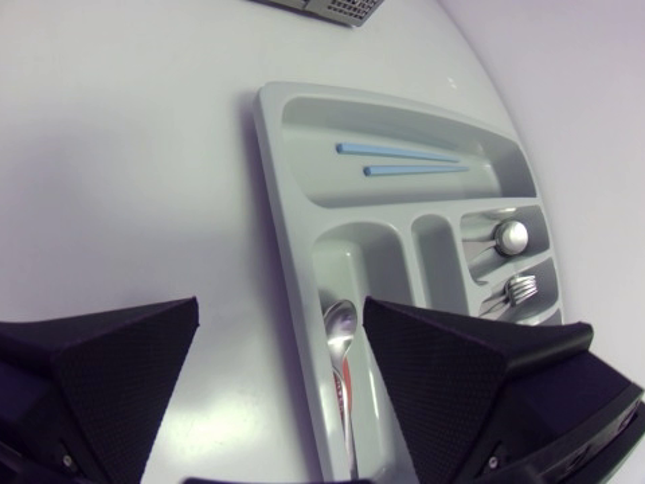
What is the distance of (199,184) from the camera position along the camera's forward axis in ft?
0.516

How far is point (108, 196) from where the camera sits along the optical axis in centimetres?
12.7

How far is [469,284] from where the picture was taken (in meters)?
0.194

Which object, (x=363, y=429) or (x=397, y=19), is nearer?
(x=363, y=429)

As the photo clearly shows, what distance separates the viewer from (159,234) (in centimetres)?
13.9

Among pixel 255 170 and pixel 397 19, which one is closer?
pixel 255 170

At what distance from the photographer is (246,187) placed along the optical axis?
0.567 ft

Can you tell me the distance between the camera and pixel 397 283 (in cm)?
17.6

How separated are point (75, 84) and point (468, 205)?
28.5 centimetres

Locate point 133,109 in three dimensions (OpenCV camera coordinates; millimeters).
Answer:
(-110, -78, 143)

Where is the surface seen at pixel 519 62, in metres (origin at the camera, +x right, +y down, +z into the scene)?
(0.463, -0.389, 0.495)

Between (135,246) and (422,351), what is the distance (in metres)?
0.135

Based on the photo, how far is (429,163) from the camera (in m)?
0.280

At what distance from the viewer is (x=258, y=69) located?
0.200 metres

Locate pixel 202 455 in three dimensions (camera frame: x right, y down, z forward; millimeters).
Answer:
(-58, 113, 122)

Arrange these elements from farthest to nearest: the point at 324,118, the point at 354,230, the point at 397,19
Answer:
the point at 397,19 → the point at 324,118 → the point at 354,230

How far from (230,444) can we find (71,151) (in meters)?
0.182

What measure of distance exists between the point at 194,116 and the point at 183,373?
0.485 ft

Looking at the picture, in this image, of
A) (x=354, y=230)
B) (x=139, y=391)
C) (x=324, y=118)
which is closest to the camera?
(x=139, y=391)

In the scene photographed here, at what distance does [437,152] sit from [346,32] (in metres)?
0.164

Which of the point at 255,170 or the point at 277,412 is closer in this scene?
the point at 277,412

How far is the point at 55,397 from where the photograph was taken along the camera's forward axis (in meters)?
0.032

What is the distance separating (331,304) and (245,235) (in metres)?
0.065
